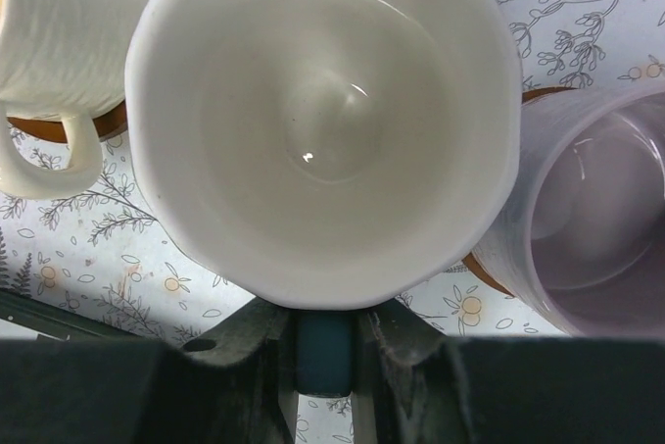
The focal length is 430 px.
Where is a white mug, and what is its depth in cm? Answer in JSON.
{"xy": [324, 86], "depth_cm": 11.6}
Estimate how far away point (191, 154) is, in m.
0.092
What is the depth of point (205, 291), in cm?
25.0
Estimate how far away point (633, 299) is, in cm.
18.4
